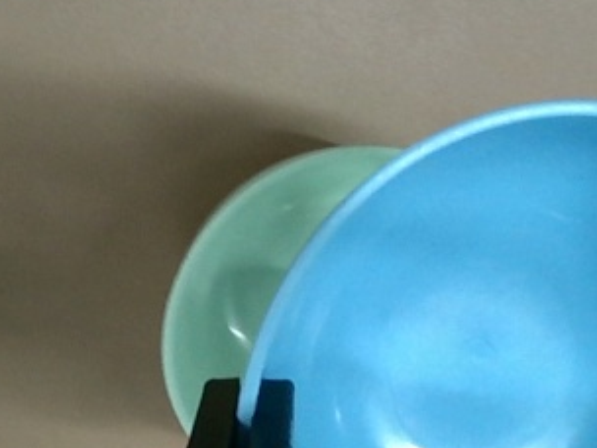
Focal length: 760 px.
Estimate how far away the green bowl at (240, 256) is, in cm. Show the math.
Real size: about 9.1 cm
Edge pixels: (165, 381), (330, 148)
Size in the image = sqrt((330 - 165)^2 + (381 - 148)^2) = 286 px
Distance = focal length * real size / size in the image = 760 * 9.1 / 286 = 24.2 cm
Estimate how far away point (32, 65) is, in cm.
27.6
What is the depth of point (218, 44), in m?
0.290
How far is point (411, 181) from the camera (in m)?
0.171
